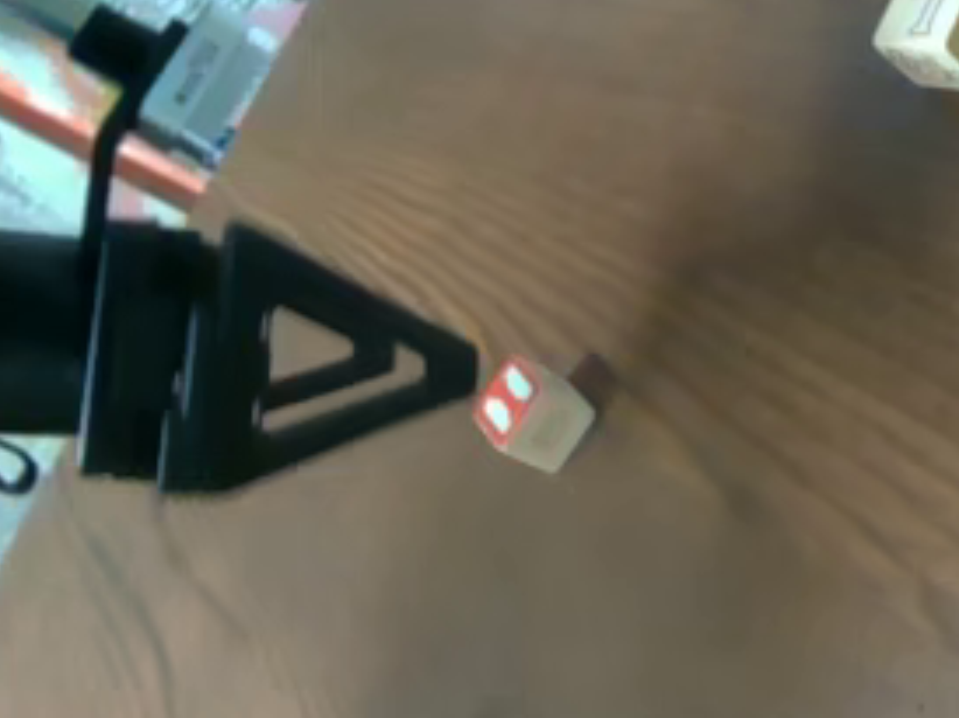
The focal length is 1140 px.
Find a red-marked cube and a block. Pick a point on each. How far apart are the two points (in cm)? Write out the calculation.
Red-marked cube: pixel (533, 411), depth ≈ 43.4 cm
Block: pixel (953, 19), depth ≈ 35.9 cm
Gap across the image ≈ 19.1 cm
Depth gap = 43.4 - 35.9 = 7.5 cm
Total distance = √(gap across the image² + depth gap²) = √(19.1² + 7.5²) = 20.5 cm
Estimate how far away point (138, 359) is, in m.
0.28
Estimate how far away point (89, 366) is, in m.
0.30
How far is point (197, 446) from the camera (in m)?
0.27
